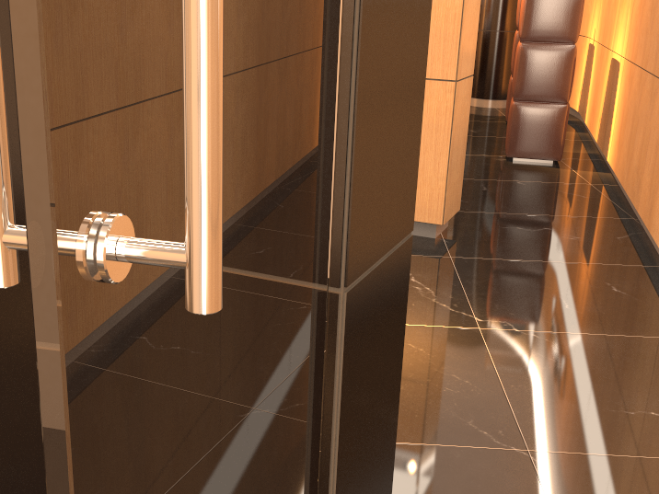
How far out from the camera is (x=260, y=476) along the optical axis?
1027 millimetres

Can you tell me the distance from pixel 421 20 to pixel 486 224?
384 cm

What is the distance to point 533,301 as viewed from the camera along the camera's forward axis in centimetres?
400

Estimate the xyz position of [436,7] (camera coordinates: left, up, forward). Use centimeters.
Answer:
(-58, 130, 451)

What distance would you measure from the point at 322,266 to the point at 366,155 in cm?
21

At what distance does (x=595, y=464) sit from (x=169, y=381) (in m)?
2.27

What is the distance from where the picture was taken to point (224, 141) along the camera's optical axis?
75 centimetres

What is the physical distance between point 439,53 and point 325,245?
11.4ft

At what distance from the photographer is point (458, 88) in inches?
182

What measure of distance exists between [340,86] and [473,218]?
4.22 metres

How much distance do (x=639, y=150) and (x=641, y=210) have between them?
20.8 inches

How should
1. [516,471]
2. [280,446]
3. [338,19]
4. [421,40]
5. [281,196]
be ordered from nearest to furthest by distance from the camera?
[281,196], [280,446], [338,19], [421,40], [516,471]

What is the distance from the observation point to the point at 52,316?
48 cm

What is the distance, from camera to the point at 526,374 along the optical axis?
3.22 meters

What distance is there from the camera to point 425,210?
15.9 ft

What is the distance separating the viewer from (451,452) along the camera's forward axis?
8.71ft

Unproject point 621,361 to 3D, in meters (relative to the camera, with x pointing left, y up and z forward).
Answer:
(-1.19, -0.47, 3.38)

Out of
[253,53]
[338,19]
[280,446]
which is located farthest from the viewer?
[338,19]

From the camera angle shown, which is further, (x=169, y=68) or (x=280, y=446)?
(x=280, y=446)

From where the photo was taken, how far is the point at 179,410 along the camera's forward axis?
2.31 ft

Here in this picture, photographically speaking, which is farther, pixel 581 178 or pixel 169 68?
pixel 581 178

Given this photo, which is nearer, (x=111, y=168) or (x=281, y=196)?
(x=111, y=168)

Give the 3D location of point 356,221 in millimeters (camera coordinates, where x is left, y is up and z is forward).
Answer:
(-45, 43, 1374)
